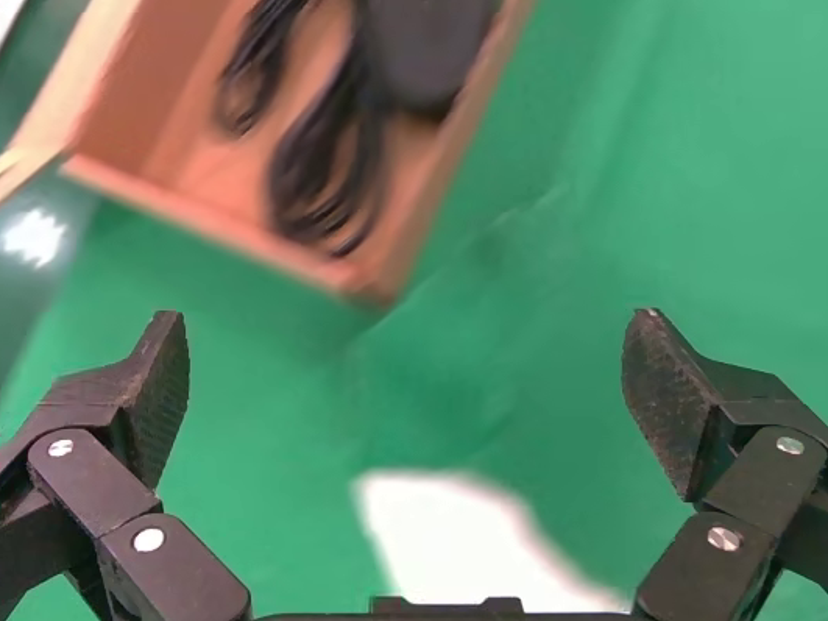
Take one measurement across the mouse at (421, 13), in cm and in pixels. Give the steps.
Real span ≈ 6.3 cm
Edges: (367, 13), (496, 13)
Span in the image = 496 - 367 = 129 px
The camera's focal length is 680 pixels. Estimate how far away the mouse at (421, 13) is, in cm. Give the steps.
Distance from the camera = focal length · real span / span in the image = 680 · 6.3 / 129 = 33.2 cm
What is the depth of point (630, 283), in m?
0.291
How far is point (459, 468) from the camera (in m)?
0.296
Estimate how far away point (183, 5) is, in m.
0.371
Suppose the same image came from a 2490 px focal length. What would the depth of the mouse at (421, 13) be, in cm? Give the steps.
Distance from the camera = focal length · real span / span in the image = 2490 · 6.3 / 129 = 121.6 cm
